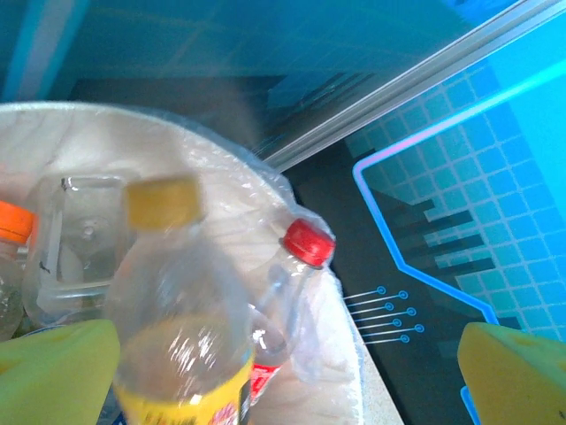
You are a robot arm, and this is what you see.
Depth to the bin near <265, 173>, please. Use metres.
about 0.218 m
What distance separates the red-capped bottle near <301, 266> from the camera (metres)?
about 0.212 m
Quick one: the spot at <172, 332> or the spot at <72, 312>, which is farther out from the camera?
the spot at <72, 312>
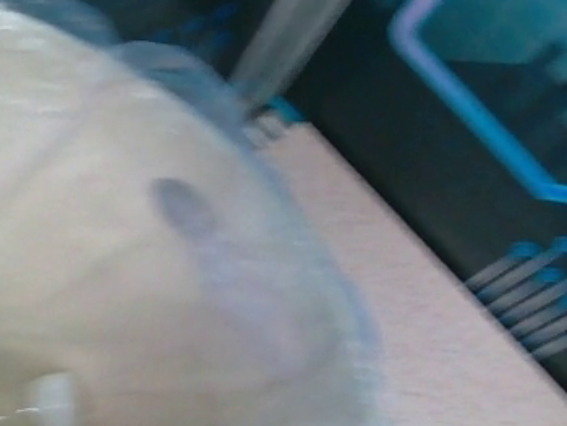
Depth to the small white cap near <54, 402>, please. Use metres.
about 0.346 m
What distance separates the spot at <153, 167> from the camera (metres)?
about 0.218 m
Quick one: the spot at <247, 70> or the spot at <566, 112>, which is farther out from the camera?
the spot at <247, 70>
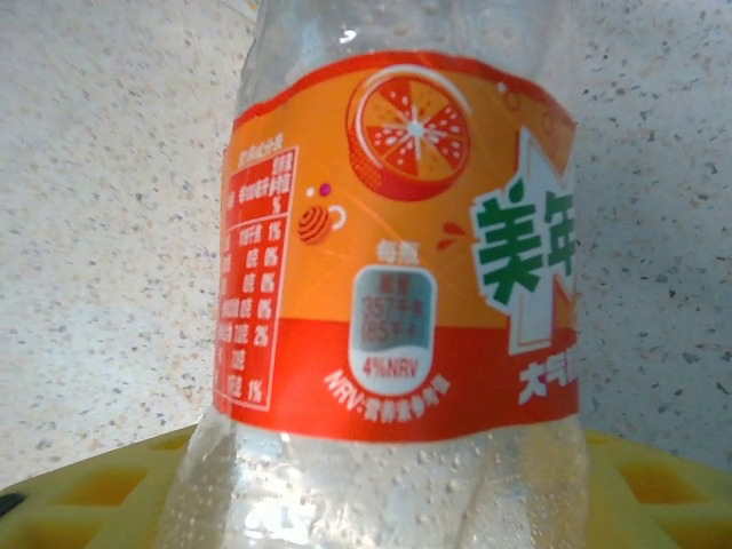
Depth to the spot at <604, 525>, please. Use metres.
about 0.060 m
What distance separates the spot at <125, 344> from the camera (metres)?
about 0.203 m
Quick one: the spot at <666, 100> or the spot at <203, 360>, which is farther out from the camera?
the spot at <203, 360>
